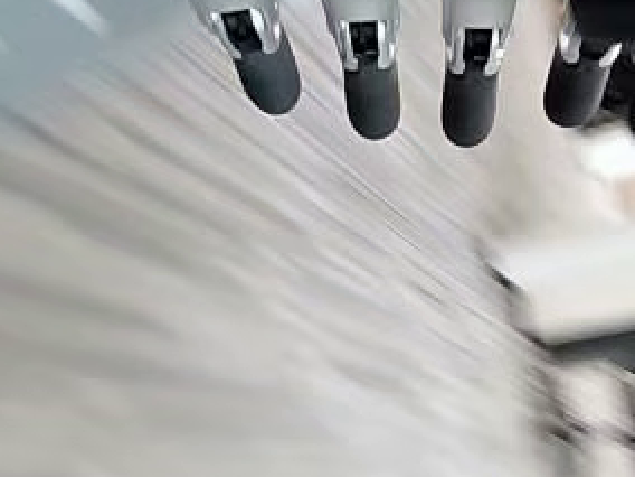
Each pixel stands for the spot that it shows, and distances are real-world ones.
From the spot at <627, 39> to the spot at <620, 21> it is 3 millimeters.
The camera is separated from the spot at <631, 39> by 84 millimeters.
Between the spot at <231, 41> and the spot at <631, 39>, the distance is 132 millimeters.
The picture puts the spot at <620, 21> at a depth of 83 millimeters.
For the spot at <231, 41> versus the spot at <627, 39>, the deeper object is the spot at <231, 41>.
